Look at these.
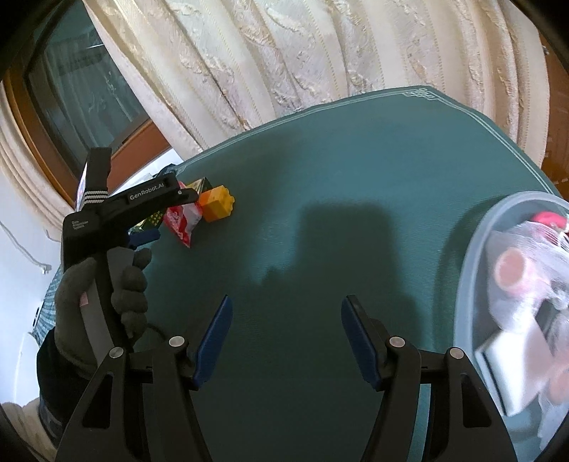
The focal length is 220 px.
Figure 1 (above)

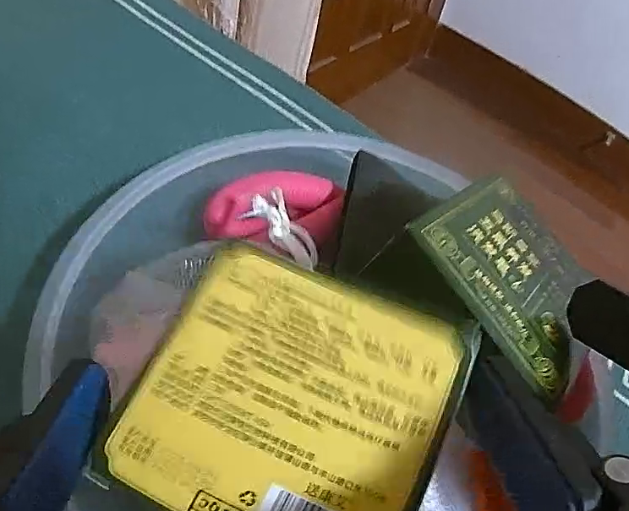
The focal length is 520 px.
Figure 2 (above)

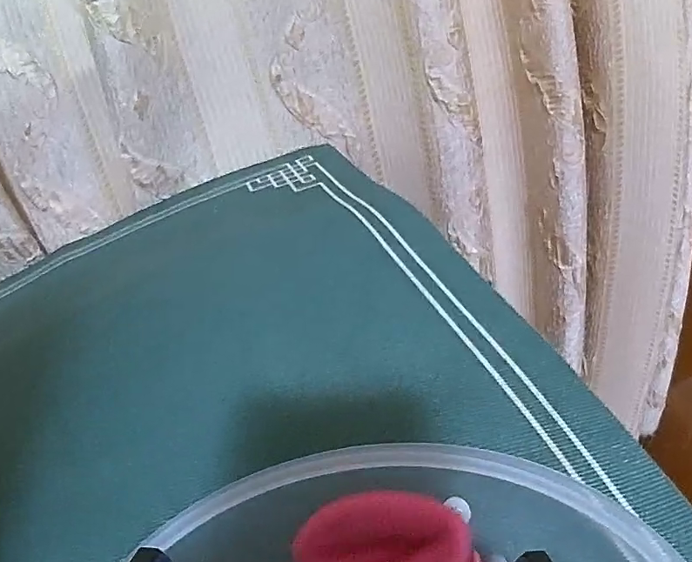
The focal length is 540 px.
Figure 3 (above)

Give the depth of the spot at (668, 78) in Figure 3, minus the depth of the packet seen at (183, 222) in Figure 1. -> 20.8 cm
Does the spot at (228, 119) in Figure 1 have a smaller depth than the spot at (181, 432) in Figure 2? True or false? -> false
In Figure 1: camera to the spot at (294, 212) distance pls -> approx. 24.4 cm
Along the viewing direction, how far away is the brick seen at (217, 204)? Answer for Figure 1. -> approx. 27.4 cm
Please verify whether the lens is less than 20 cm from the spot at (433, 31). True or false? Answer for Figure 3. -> false
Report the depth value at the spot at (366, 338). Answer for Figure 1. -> approx. 7.6 cm
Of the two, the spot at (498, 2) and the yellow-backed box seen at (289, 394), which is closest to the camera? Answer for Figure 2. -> the yellow-backed box seen at (289, 394)
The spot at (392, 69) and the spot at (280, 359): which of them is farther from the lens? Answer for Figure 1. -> the spot at (392, 69)
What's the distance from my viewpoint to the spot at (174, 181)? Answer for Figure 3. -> approx. 55.7 cm
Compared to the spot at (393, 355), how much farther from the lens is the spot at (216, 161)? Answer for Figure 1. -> approx. 39.1 cm
